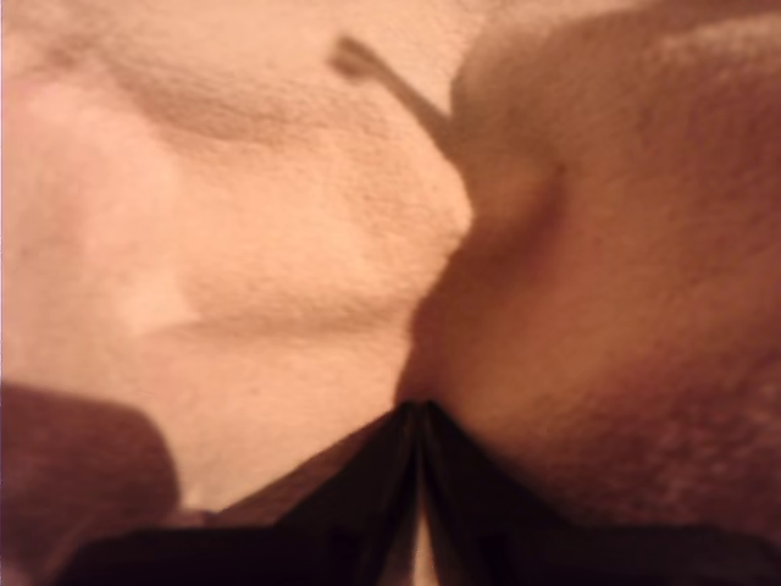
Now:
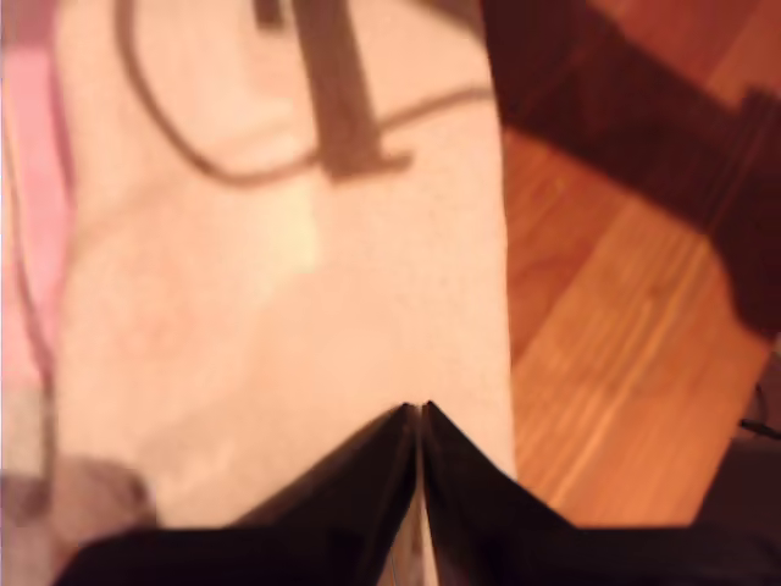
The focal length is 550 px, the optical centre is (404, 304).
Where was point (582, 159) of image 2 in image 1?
out of view
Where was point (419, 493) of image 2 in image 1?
moved
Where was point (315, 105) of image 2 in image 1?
out of view
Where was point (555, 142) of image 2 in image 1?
out of view
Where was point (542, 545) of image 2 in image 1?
on the gripper
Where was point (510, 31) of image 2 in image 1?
out of view
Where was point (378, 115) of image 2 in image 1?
out of view
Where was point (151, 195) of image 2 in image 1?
out of view
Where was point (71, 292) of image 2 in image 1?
out of view
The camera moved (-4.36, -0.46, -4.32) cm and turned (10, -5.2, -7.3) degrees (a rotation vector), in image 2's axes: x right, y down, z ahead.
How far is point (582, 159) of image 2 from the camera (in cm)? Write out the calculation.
In image 1: out of view, so can't triangulate
Depth by eye: about 19.3 cm
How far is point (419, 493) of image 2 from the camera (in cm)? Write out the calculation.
In image 1: it moved, so can't triangulate
Depth by eye: about 12.4 cm
